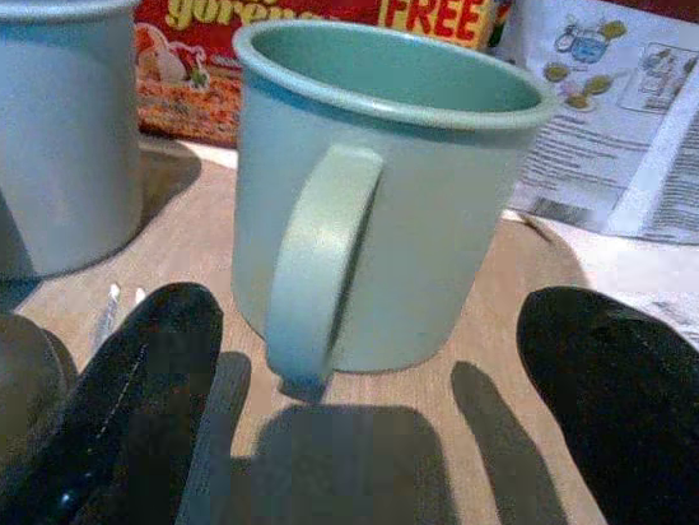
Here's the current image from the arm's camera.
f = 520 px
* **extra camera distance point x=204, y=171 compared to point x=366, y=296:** 10 cm
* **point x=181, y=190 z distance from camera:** 20 cm
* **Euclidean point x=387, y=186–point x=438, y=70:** 7 cm
